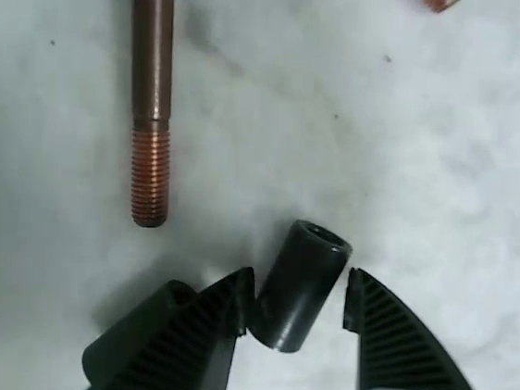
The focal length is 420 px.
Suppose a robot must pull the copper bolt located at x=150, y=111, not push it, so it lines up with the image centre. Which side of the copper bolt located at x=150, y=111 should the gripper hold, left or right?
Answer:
Right.
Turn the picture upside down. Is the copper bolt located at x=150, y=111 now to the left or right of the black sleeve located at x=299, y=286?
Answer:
Right.
